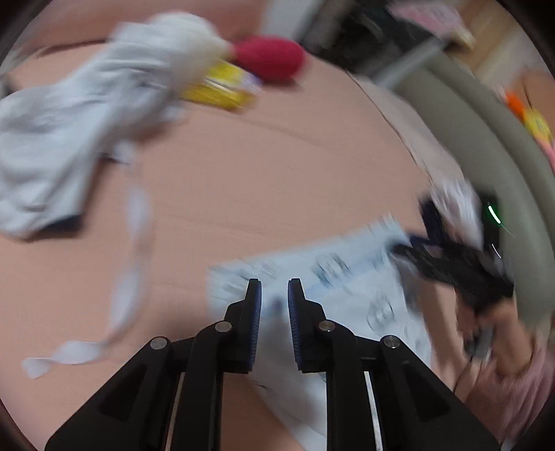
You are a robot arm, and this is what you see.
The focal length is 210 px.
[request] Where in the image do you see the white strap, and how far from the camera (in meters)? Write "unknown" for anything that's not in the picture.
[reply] (135,243), 0.135 meters
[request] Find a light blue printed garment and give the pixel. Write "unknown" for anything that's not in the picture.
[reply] (347,288)
